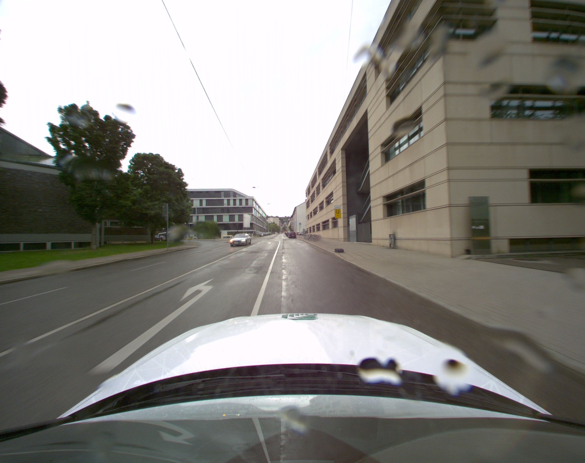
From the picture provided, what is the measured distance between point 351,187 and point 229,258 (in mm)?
23616

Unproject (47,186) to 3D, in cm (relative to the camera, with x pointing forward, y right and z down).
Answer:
(2250, -2564, -443)

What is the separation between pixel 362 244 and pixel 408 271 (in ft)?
40.3

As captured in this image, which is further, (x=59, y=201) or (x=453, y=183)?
(x=59, y=201)

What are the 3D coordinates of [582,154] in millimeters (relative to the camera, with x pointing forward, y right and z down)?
(11096, 14513, -3807)

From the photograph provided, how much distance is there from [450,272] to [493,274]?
1089 mm

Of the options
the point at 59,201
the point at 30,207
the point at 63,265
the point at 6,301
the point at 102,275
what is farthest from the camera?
the point at 59,201

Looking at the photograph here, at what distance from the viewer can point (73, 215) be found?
23.9 metres

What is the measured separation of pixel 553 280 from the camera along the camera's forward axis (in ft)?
19.2

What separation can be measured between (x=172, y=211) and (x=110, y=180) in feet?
31.3

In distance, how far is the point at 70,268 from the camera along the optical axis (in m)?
11.0

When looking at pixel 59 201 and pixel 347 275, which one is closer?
pixel 347 275

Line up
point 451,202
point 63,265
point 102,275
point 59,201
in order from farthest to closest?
point 59,201, point 63,265, point 451,202, point 102,275

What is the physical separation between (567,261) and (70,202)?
33035 millimetres

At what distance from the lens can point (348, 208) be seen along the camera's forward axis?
3184cm

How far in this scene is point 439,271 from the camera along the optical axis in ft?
25.0

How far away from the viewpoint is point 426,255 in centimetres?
1128

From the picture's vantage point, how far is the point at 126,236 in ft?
108

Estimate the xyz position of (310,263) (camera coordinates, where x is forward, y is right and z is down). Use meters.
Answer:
(10.18, 0.64, 1.54)

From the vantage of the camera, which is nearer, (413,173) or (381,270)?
(381,270)

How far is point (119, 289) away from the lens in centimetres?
657

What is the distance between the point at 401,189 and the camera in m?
15.5

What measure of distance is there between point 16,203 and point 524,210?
39512mm
